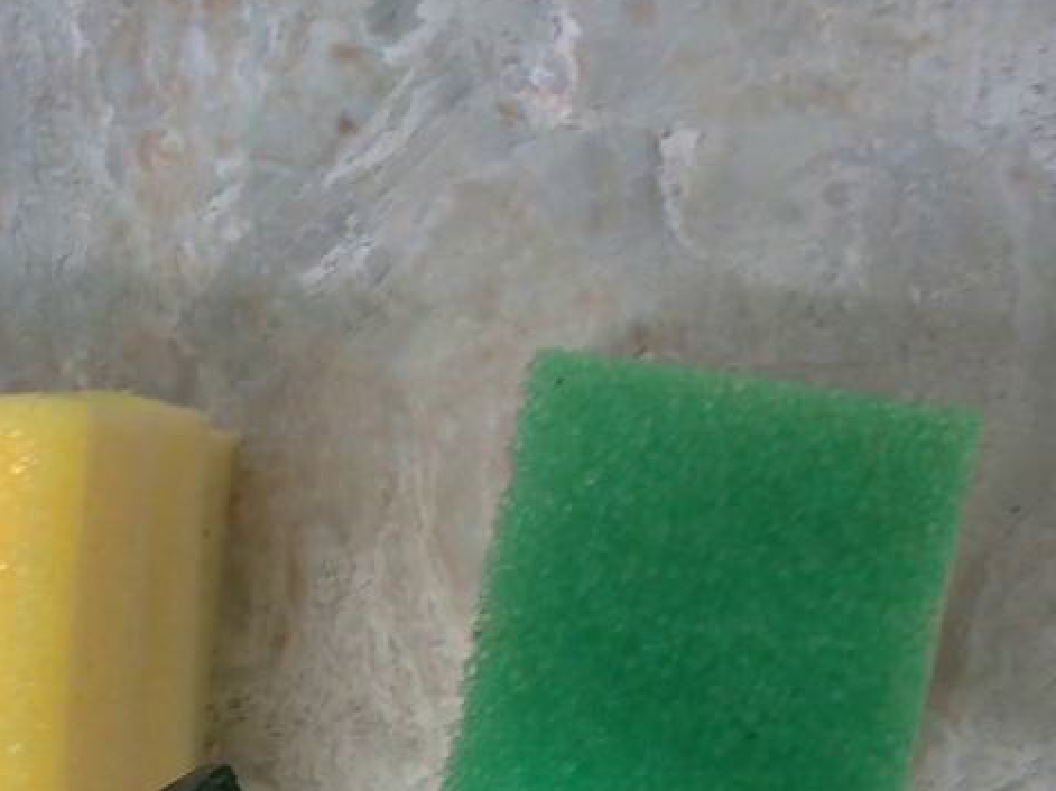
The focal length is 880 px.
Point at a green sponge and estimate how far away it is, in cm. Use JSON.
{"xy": [718, 565], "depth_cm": 12.5}
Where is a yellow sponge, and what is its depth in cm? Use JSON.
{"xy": [66, 512], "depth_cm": 13.3}
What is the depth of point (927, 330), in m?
0.162
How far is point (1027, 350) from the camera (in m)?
0.157
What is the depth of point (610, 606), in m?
0.130
